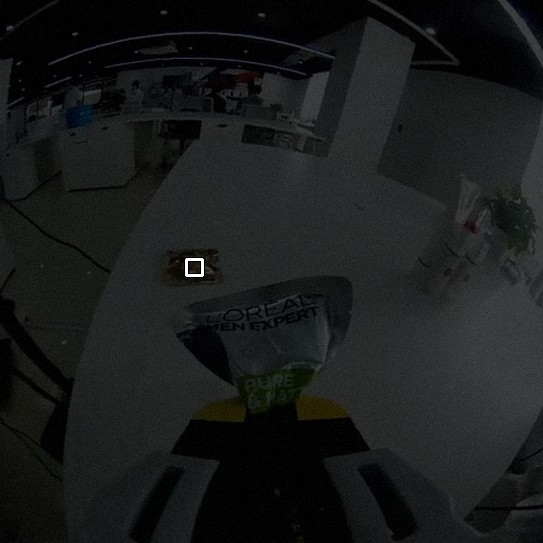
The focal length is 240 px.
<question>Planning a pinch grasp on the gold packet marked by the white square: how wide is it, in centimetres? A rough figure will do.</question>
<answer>Edge to edge, the gold packet marked by the white square spans 6 centimetres.</answer>
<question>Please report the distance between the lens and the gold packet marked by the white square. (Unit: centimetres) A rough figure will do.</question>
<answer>The estimated depth of the gold packet marked by the white square from the camera is 24 centimetres.</answer>
